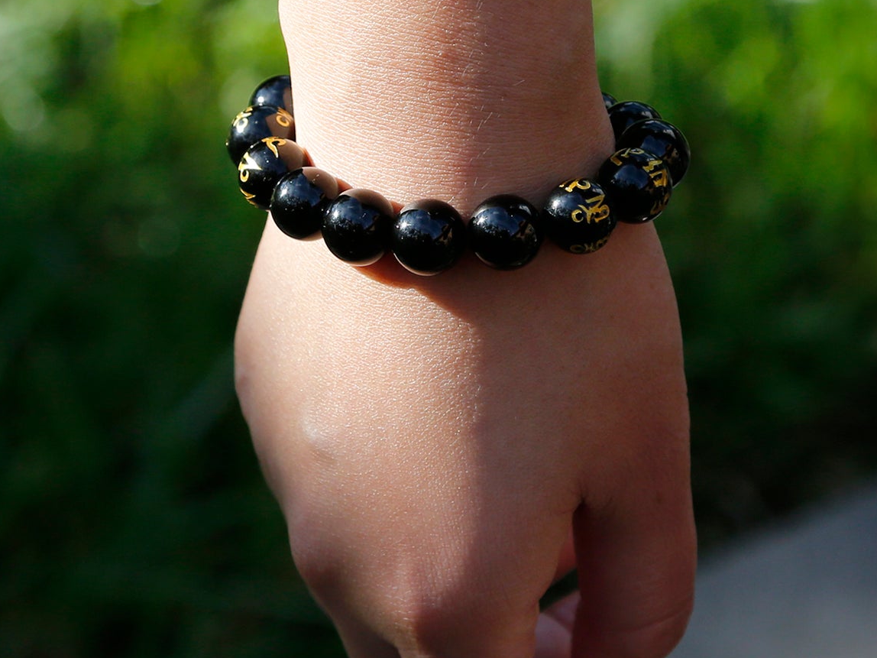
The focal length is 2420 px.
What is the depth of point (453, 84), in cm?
41.0
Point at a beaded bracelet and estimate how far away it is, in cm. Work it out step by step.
Pixel: (438, 220)
Opposite edges: (241, 189), (665, 198)
Span in pixels = sqrt((665 - 241)^2 + (198 - 189)^2) = 424 px
Real span: about 7.3 cm
Depth = focal length * real span / span in pixels = 2420 * 7.3 / 424 = 41.7 cm
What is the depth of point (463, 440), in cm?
41.2
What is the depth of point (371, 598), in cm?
42.2
